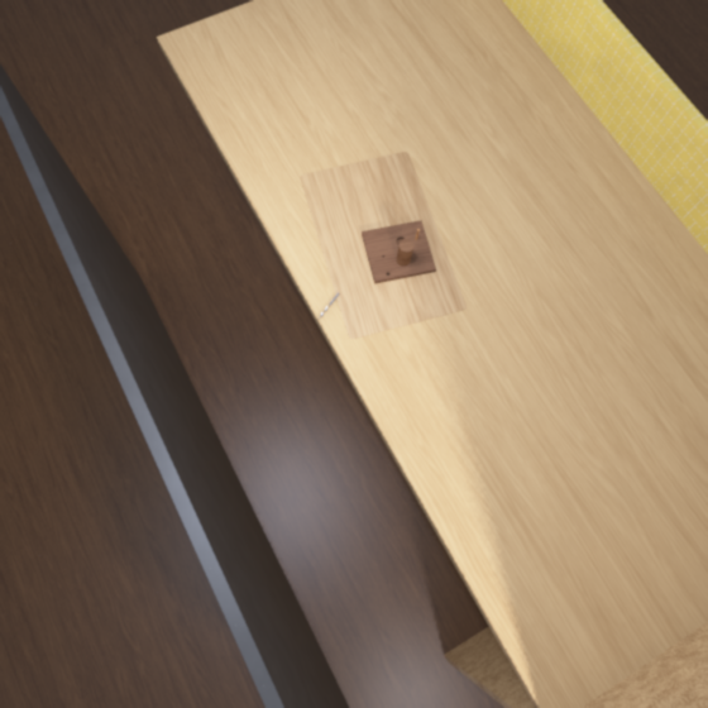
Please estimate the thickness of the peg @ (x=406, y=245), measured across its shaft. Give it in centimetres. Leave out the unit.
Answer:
2.7
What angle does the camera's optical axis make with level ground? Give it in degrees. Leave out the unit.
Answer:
71
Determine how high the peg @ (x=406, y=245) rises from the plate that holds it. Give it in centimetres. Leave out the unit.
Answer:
5.6
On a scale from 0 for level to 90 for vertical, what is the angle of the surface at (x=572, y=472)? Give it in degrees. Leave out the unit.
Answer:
0
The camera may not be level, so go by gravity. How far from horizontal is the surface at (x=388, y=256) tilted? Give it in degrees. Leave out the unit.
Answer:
1
